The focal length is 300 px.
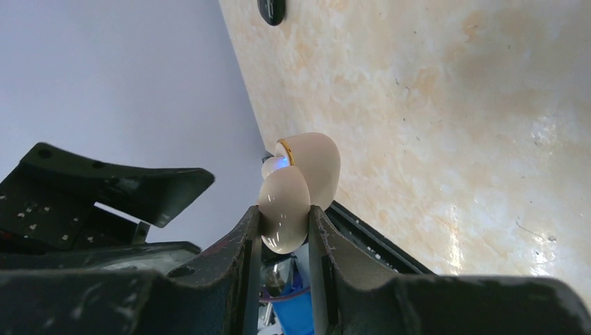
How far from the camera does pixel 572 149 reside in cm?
13.8

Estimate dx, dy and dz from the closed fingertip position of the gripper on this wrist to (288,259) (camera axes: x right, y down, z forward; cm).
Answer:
(-1.8, 26.2, 79.5)

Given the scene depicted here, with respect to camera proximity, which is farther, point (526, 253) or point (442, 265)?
point (442, 265)

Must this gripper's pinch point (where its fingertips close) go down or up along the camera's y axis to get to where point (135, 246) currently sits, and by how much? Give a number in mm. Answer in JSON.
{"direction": "down", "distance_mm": 20}

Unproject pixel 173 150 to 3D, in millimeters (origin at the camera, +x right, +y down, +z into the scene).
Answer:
(-298, -47, 735)

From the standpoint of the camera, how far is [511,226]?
0.603 feet

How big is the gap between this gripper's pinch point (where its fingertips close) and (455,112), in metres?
0.127

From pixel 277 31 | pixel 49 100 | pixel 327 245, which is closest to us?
pixel 327 245

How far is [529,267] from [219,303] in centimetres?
20.6

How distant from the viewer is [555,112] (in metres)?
0.139

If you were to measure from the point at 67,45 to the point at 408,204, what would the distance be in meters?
0.712

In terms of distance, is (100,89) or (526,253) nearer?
(526,253)

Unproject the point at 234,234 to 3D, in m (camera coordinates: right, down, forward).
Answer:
(-0.021, 0.022, 0.103)

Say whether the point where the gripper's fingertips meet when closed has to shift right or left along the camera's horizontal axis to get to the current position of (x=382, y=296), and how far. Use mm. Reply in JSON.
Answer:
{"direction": "right", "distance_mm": 16}

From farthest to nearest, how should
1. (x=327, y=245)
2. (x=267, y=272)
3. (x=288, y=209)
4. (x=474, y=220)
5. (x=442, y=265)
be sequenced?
(x=267, y=272), (x=442, y=265), (x=474, y=220), (x=288, y=209), (x=327, y=245)

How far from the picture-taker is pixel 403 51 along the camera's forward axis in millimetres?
212

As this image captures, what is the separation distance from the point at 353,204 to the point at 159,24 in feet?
1.904

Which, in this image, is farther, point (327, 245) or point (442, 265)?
point (442, 265)

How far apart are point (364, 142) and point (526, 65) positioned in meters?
0.171

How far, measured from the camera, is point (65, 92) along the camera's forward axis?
0.622m

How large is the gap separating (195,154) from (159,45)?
261mm

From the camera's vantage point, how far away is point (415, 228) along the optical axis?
0.281 m

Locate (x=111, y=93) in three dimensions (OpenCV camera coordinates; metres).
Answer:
(-0.404, -0.165, 0.653)

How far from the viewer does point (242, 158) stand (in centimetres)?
80.6

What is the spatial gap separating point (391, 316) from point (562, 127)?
0.154 m

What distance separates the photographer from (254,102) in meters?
0.677

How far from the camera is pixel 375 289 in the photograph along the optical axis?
0.043 meters
